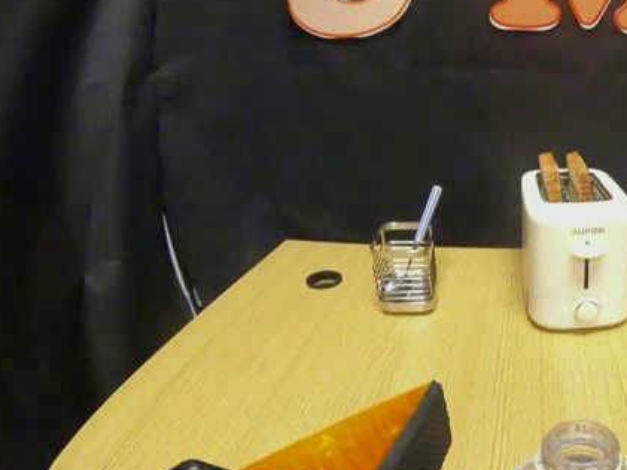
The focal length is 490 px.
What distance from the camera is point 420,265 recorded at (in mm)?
591

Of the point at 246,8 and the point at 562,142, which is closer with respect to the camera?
the point at 562,142

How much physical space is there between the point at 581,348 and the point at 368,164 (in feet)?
1.647

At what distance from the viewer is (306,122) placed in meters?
0.838

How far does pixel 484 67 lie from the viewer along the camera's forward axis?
26.47 inches

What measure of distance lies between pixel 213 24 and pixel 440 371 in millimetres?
775

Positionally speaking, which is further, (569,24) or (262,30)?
(262,30)

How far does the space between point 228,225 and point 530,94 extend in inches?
24.65

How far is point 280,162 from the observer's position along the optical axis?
0.887 m

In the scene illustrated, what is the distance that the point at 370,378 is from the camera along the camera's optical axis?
0.481 metres

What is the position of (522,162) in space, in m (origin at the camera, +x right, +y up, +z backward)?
(0.323, 0.130, -0.703)

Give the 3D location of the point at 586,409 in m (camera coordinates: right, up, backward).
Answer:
(0.216, -0.185, -0.356)

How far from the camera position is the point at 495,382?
16.80 inches

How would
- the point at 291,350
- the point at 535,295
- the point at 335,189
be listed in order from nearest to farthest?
the point at 535,295, the point at 291,350, the point at 335,189

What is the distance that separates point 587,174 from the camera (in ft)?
1.615

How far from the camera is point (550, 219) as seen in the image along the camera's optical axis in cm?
43.1

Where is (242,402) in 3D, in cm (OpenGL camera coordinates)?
(-9.3, -19.1, -48.4)

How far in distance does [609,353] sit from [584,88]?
0.467 metres

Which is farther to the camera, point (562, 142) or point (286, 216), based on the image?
point (286, 216)

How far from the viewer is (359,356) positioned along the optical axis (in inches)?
20.45

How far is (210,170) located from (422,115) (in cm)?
43.1

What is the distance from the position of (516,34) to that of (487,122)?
16.5cm

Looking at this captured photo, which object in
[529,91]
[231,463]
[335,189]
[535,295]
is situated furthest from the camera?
[335,189]
